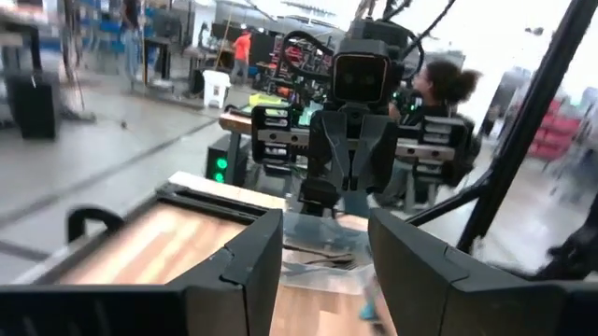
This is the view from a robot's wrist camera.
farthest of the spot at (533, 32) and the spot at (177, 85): the spot at (177, 85)
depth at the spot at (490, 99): 15.0 ft
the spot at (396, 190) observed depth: 6.1 ft
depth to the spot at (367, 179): 0.8 ft
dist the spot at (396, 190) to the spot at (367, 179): 5.6 ft
